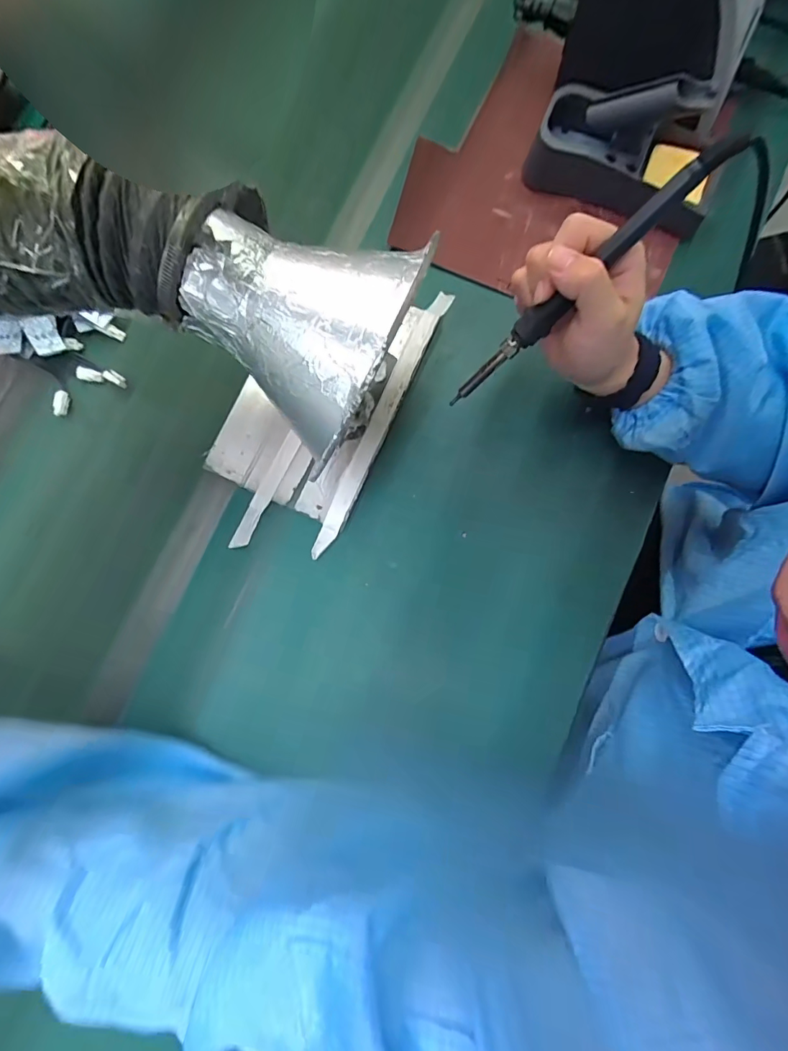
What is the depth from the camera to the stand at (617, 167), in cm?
38.1
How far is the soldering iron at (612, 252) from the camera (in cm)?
28.2
